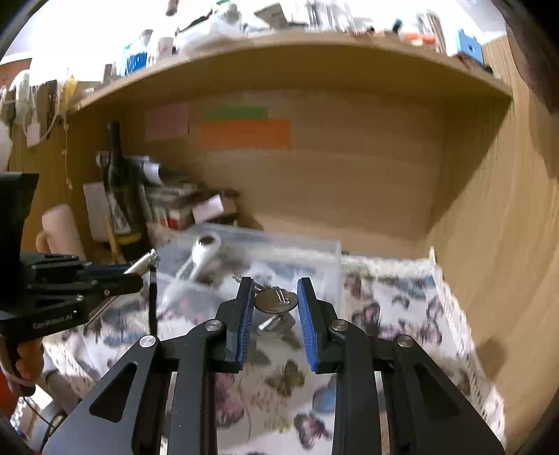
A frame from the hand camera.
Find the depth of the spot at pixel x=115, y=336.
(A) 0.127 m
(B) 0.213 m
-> (B) 0.213 m
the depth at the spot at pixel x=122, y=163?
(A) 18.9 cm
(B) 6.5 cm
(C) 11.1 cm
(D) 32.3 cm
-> (D) 32.3 cm
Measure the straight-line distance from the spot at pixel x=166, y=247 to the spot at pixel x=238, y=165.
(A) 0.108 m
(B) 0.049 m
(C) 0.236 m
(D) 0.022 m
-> (C) 0.236 m
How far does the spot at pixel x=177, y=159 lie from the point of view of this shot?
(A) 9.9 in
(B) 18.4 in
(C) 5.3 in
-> (B) 18.4 in
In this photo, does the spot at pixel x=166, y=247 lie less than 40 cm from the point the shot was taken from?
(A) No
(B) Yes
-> (B) Yes
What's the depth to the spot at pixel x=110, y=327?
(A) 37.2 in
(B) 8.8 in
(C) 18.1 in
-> (B) 8.8 in
